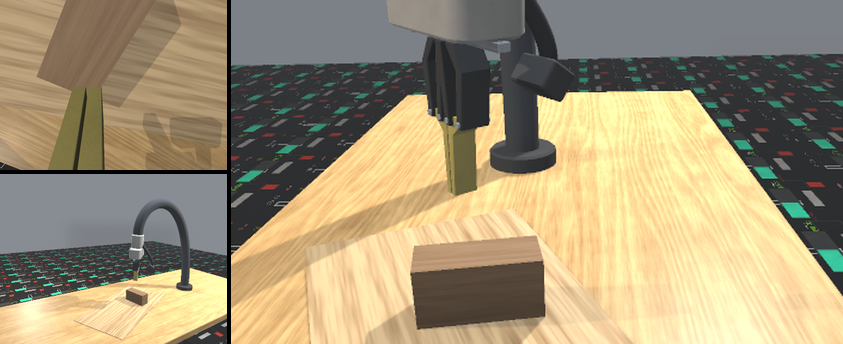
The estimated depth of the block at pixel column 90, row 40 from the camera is 13.2 cm.
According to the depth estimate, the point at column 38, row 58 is 19.8 cm from the camera.
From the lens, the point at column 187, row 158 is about 28.9 cm away.
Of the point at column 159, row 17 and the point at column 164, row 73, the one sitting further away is the point at column 164, row 73.
